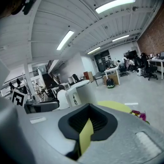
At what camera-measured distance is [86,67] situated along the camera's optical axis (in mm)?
3889

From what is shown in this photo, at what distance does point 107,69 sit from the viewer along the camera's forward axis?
2031 mm

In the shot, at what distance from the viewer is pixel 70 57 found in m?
3.973

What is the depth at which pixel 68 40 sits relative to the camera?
198.8cm

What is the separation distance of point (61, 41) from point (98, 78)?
2.376 meters

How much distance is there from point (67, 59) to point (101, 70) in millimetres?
3542

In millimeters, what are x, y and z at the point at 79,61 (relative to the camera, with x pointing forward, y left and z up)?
(3769, 250, 1700)

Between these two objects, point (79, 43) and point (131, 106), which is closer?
point (131, 106)

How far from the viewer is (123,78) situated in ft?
6.731

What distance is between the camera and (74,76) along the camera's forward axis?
3.796 metres

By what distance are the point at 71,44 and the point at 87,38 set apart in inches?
37.41

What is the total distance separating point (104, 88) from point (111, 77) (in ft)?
1.950

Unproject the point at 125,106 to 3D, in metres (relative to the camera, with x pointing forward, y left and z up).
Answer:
(0.232, -0.294, -0.178)

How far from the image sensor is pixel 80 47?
121.20 inches

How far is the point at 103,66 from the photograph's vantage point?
172.05 inches

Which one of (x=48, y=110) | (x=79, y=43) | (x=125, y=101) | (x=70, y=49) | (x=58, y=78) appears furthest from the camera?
(x=58, y=78)

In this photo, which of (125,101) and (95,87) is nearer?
(125,101)
